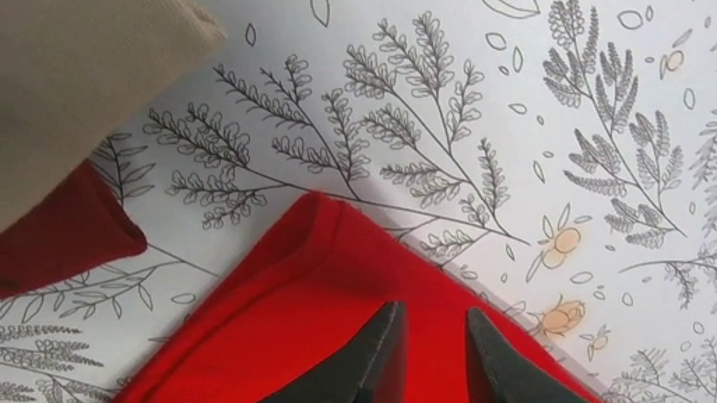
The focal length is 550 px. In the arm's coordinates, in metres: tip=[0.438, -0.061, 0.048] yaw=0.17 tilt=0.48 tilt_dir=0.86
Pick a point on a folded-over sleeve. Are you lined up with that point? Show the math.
Folded-over sleeve: pixel (98, 32)
Going straight down, the gripper lands at: (398, 262)
Error right in the picture ≈ -0.057 m
Error up in the picture ≈ 0.079 m
Picture right, in the arm's axes = (cos(yaw), sin(yaw)) = (cos(0.17), sin(0.17)) = (0.986, 0.169)
Picture up, in the arm's axes = (-sin(yaw), cos(yaw)) = (-0.169, 0.986)
Move = error right × picture right + error up × picture up = -0.057 × (0.986, 0.169) + 0.079 × (-0.169, 0.986) = (-0.070, 0.068) m
Target = tip + move = (0.438, -0.061) + (-0.070, 0.068) = (0.368, 0.007) m
Distance to move = √((-0.070)² + 0.068²) = 0.098 m
Lined up (within 0.02 m)? 0.098 ≥ 0.02, so no
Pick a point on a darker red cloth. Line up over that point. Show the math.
Darker red cloth: pixel (324, 267)
Going straight down, the gripper lands at: (398, 262)
Error right in the picture ≈ -0.023 m
Error up in the picture ≈ 0.003 m
Picture right, in the arm's axes = (cos(yaw), sin(yaw)) = (cos(0.17), sin(0.17)) = (0.986, 0.169)
Picture up, in the arm's axes = (-sin(yaw), cos(yaw)) = (-0.169, 0.986)
Move = error right × picture right + error up × picture up = -0.023 × (0.986, 0.169) + 0.003 × (-0.169, 0.986) = (-0.023, -0.001) m
Target = tip + move = (0.438, -0.061) + (-0.023, -0.001) = (0.415, -0.062) m
Distance to move = √((-0.023)² + (-0.001)²) = 0.023 m
Lined up before the move (within 0.02 m)? 0.023 ≥ 0.02, so no
